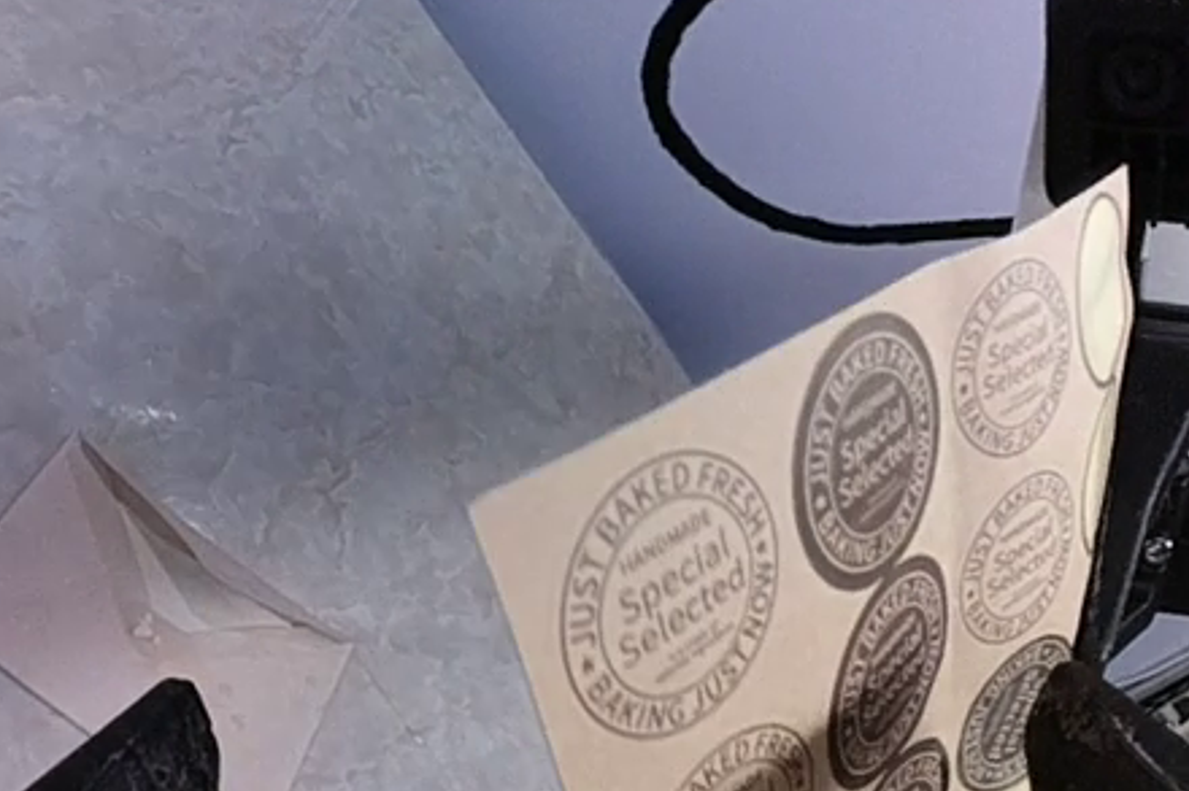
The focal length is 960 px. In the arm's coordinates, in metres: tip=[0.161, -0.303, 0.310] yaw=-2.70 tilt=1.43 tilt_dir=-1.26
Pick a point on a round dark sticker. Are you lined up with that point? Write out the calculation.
Round dark sticker: at (866, 425)
Going straight down, the gripper lands at: (620, 735)
Gap right in the image ≈ -0.001 m
Gap up in the image ≈ 0.018 m
Image right, in the arm's axes = (cos(yaw), sin(yaw)) = (cos(-2.70), sin(-2.70)) = (-0.904, -0.427)
Image up, in the arm's axes = (-sin(yaw), cos(yaw)) = (0.427, -0.904)
Move = gap right × image right + gap up × image up = -0.001 × (-0.904, -0.427) + 0.018 × (0.427, -0.904) = (0.009, -0.016) m
Target = tip + move = (0.161, -0.303) + (0.009, -0.016) = (0.170, -0.319) m
Length of the move = √(0.009² + (-0.016)²) = 0.018 m
Lined up (within 0.02 m)? 0.018 < 0.02, so yes
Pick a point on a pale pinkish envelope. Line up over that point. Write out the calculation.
Pale pinkish envelope: at (93, 592)
Going straight down, the gripper lands at: (620, 735)
Gap right in the image ≈ -0.017 m
Gap up in the image ≈ 0.145 m
Image right, in the arm's axes = (cos(yaw), sin(yaw)) = (cos(-2.70), sin(-2.70)) = (-0.904, -0.427)
Image up, in the arm's axes = (-sin(yaw), cos(yaw)) = (0.427, -0.904)
Move = gap right × image right + gap up × image up = -0.017 × (-0.904, -0.427) + 0.145 × (0.427, -0.904) = (0.077, -0.124) m
Target = tip + move = (0.161, -0.303) + (0.077, -0.124) = (0.238, -0.427) m
Length of the move = √(0.077² + (-0.124)²) = 0.146 m
Lined up before the move (within 0.02 m)? 0.146 ≥ 0.02, so no
